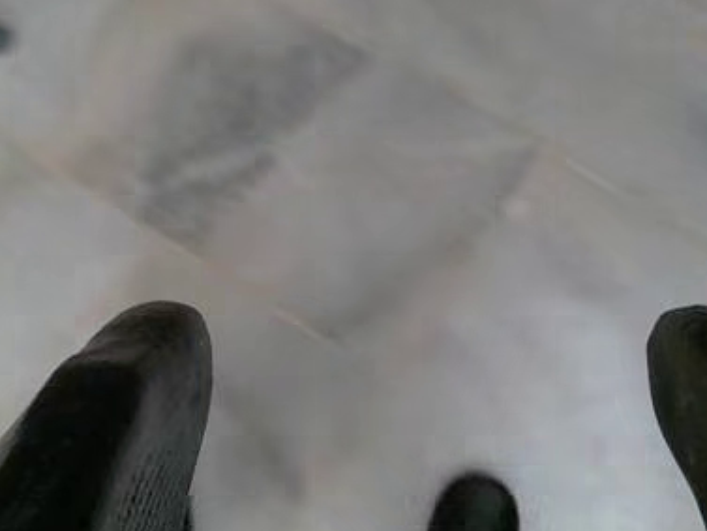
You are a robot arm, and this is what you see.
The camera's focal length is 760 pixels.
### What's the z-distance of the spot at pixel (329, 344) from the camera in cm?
around 66.4 centimetres

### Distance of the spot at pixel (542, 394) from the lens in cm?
around 63.2 centimetres

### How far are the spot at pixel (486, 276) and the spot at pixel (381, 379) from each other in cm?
around 12.6 centimetres

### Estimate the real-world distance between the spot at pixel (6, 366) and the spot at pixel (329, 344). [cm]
around 31.7 centimetres

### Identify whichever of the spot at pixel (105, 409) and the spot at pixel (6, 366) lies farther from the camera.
the spot at pixel (6, 366)

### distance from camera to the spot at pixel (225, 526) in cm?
around 65.1 centimetres

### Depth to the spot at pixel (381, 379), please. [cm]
around 65.2 centimetres

